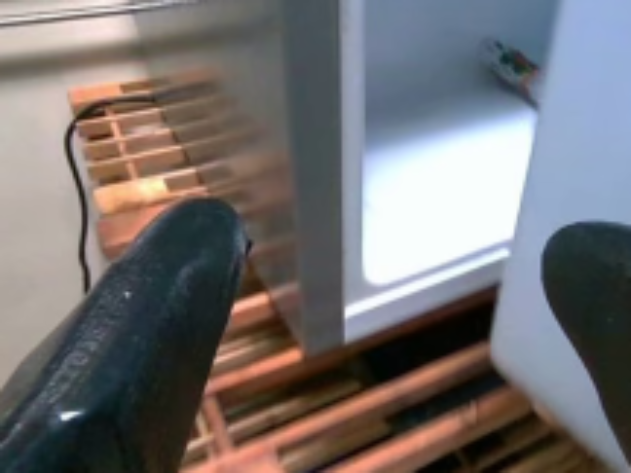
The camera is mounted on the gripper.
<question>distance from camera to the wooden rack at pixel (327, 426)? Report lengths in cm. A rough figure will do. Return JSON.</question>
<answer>{"value_cm": 28}</answer>
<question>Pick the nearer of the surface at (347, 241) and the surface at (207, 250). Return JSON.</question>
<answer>{"value": "surface at (207, 250)"}</answer>
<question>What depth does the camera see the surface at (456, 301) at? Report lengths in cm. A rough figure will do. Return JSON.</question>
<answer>{"value_cm": 36}</answer>
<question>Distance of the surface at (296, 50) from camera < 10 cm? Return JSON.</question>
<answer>{"value": false}</answer>
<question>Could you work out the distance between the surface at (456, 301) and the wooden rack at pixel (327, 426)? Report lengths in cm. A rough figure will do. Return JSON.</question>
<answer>{"value_cm": 12}</answer>
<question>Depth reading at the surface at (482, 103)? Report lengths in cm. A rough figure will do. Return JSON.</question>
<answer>{"value_cm": 46}</answer>
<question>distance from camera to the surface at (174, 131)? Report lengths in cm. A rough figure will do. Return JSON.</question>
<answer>{"value_cm": 51}</answer>
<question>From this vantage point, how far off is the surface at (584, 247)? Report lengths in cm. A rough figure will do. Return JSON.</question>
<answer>{"value_cm": 9}</answer>
